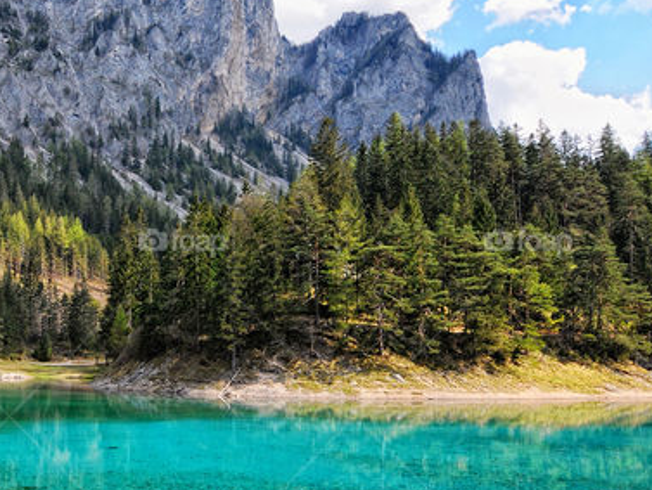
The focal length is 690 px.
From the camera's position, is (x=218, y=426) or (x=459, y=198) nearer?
(x=218, y=426)

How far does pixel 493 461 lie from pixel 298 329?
37.5 m

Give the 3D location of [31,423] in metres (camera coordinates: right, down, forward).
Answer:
(-18.67, 11.49, 40.64)

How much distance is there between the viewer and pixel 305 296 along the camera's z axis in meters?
67.7

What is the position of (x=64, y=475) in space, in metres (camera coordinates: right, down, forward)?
(-9.96, 8.90, 24.60)

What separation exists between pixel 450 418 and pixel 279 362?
810 inches

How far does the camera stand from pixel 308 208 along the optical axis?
6896 cm

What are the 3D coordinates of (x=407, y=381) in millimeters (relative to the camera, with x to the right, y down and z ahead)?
(6473, 12454, 65262)

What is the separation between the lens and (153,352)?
75.6m

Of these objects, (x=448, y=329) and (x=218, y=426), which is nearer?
(x=218, y=426)

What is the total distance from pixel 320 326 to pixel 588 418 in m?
24.4

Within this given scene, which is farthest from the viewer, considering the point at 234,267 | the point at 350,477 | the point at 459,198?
the point at 459,198

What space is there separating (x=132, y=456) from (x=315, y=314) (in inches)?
1561

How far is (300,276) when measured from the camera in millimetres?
68438

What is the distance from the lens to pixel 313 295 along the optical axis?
6754 cm

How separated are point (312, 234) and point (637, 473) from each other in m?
41.1

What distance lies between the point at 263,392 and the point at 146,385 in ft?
48.7

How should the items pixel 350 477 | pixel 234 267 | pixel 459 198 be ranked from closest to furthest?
pixel 350 477 → pixel 234 267 → pixel 459 198

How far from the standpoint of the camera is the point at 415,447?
35078 millimetres

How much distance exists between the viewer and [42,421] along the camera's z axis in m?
41.6

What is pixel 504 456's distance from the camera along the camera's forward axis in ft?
109

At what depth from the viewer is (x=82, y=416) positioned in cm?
4521
